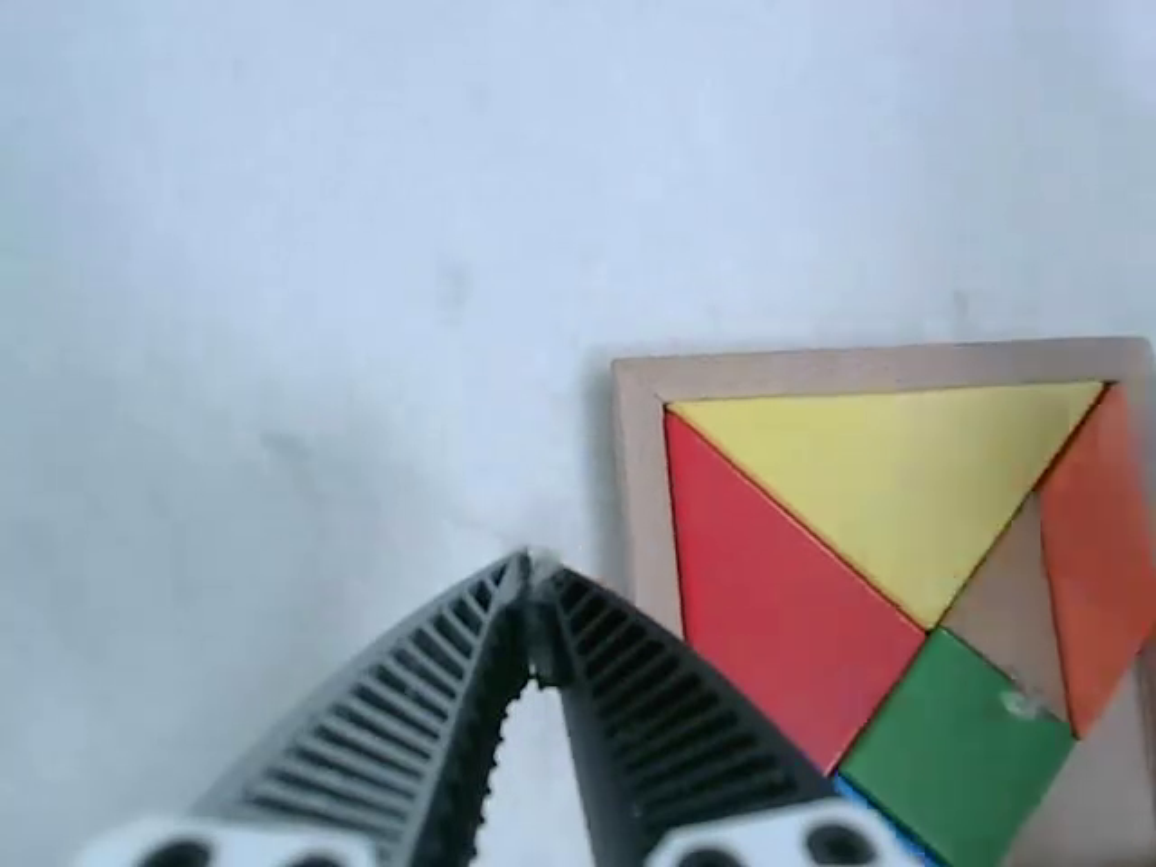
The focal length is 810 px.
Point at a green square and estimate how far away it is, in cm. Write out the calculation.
Location: (961, 766)
Endpoints: (885, 703), (1033, 807)
Span in pixels = √((1033 - 885)² + (807 - 703)²) = 181 px
Real span ≈ 3.4 cm
Depth = focal length × real span / span in pixels = 810 × 3.4 / 181 = 15.2 cm
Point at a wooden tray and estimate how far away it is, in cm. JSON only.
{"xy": [1097, 813], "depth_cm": 16.3}
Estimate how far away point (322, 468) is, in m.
0.162
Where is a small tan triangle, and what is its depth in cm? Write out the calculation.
Location: (1001, 613)
Endpoints: (943, 622), (1050, 607)
Span in pixels = √((1050 - 943)² + (622 - 607)²) = 108 px
Real span ≈ 2.2 cm
Depth = focal length × real span / span in pixels = 810 × 2.2 / 108 = 16.5 cm
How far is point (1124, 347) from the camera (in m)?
0.172
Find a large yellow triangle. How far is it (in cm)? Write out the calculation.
Location: (909, 479)
Endpoints: (885, 393), (895, 601)
Span in pixels = √((895 - 885)² + (601 - 393)²) = 208 px
Real span ≈ 4.1 cm
Depth = focal length × real span / span in pixels = 810 × 4.1 / 208 = 16.0 cm
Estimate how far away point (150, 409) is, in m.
0.161
